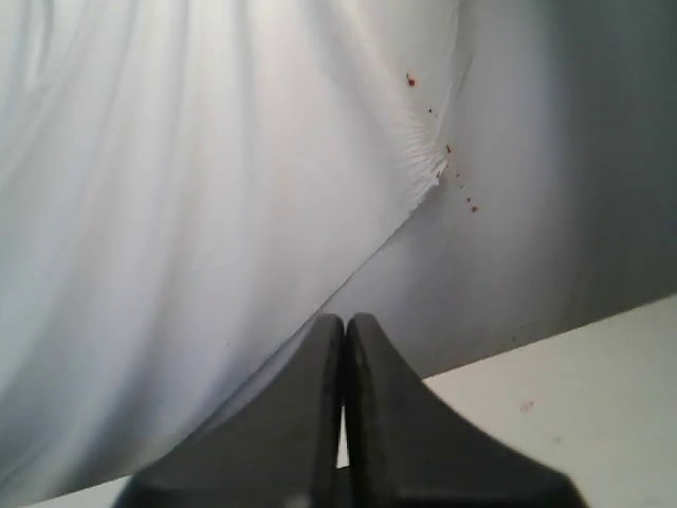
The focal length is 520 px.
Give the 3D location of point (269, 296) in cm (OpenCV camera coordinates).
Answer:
(-13.5, 12.8, 103.2)

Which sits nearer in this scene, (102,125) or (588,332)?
(588,332)

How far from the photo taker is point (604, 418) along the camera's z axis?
1.689 ft

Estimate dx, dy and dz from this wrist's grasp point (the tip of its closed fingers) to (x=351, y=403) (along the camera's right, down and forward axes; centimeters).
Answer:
(0.1, -0.1, -2.0)

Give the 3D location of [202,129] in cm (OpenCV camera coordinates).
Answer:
(-25.3, -19.3, 98.0)

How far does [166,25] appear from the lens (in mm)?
947

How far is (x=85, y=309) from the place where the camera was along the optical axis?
3.559ft

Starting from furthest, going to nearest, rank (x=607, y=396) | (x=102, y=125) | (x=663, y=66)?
(x=102, y=125) → (x=663, y=66) → (x=607, y=396)

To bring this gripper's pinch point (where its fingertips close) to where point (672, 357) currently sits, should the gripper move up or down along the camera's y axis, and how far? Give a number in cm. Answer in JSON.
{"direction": "down", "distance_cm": 10.0}

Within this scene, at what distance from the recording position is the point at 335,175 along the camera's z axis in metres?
0.967

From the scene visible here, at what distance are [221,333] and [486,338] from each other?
0.523m

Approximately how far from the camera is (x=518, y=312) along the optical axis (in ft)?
3.230

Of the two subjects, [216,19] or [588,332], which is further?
[216,19]

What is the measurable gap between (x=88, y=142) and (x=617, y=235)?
993mm

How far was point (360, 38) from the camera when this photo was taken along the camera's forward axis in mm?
891

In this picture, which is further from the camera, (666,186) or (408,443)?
(666,186)

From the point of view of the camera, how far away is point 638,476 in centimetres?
43.3

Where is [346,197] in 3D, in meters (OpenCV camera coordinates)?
(0.017, -0.066, 0.974)

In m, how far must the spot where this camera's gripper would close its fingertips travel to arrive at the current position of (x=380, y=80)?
0.836

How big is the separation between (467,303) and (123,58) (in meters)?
0.791

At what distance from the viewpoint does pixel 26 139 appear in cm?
102.6

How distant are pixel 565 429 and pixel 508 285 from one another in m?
0.475

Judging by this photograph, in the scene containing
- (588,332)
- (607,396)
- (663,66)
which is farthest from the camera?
(663,66)

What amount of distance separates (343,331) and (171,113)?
3.134 ft

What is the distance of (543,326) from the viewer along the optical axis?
0.982 meters

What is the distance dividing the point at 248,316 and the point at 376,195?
35.6 cm

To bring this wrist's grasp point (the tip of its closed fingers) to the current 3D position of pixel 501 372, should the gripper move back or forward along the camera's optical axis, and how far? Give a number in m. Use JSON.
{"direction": "forward", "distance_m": 0.551}
